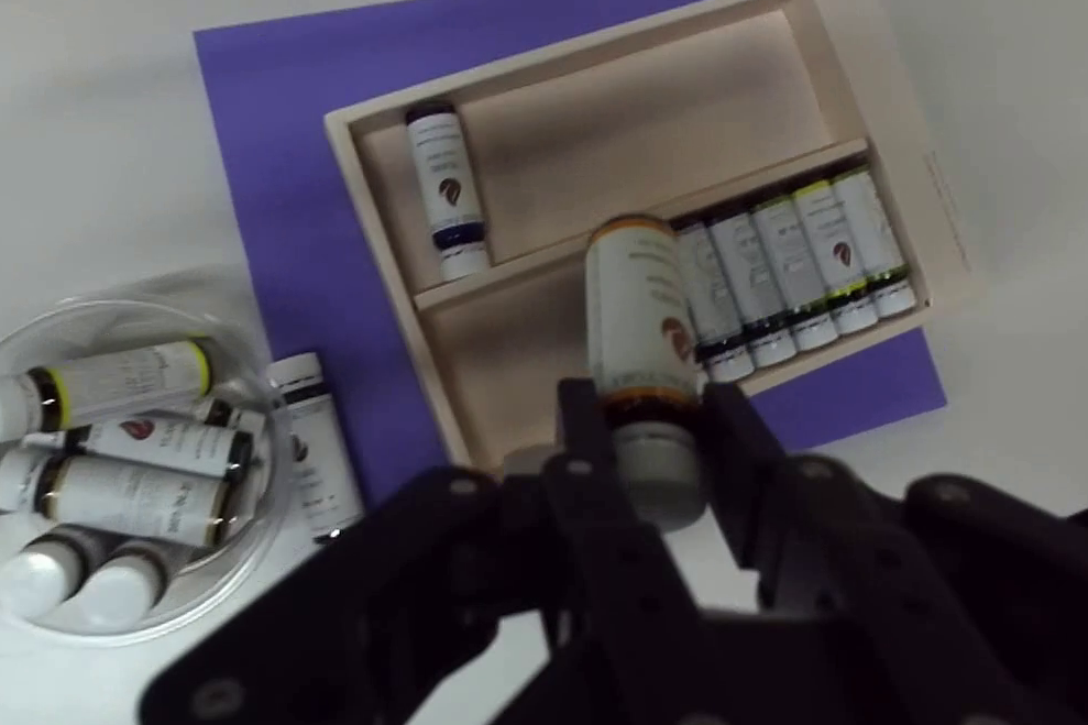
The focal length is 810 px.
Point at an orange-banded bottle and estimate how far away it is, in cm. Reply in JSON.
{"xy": [638, 307], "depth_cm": 18.1}
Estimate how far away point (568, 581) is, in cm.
9.8
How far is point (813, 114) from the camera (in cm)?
42.4
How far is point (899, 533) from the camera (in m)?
0.103
